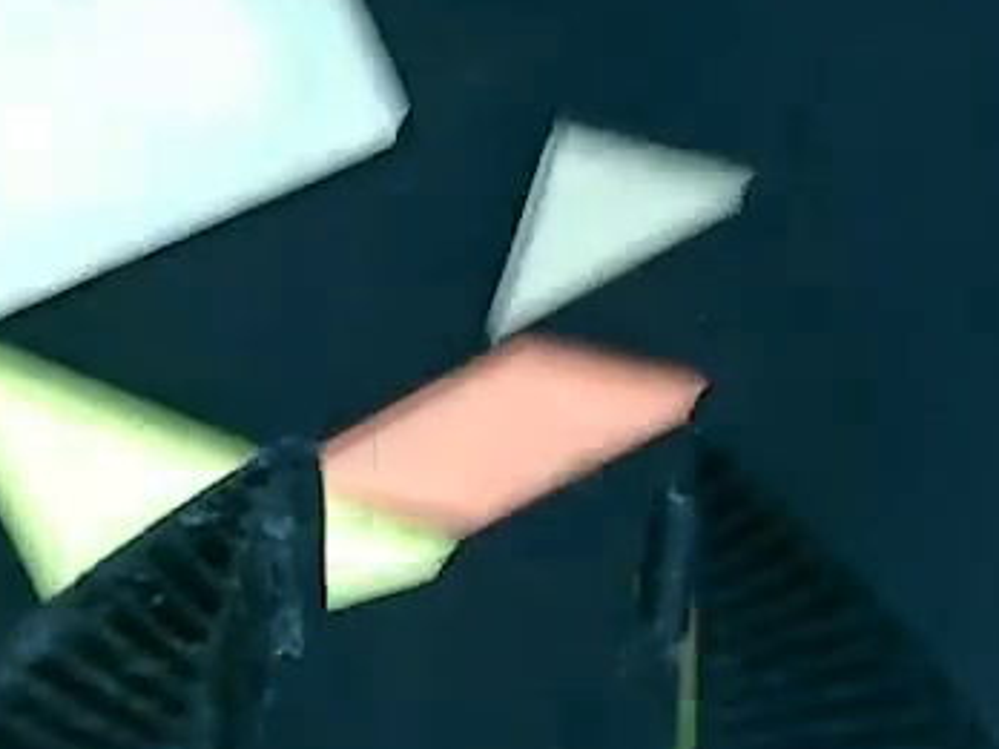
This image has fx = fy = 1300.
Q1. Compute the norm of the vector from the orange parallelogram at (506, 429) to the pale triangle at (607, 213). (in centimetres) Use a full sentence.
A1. A straight line from the orange parallelogram at (506, 429) to the pale triangle at (607, 213) would be 4.4 cm long.

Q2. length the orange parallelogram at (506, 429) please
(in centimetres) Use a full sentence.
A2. Judging from the image, the orange parallelogram at (506, 429) is about 6.1 cm long.

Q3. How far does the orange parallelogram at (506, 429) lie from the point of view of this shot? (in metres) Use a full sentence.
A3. In camera coordinates, the orange parallelogram at (506, 429) has a depth of 0.245 m.

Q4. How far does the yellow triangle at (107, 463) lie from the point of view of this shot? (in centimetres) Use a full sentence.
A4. Seen from the camera, the yellow triangle at (107, 463) lies at a depth of 23.2 cm.

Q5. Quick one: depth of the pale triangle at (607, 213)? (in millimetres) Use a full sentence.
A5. Along the camera's viewing axis, the pale triangle at (607, 213) is 235 mm out.

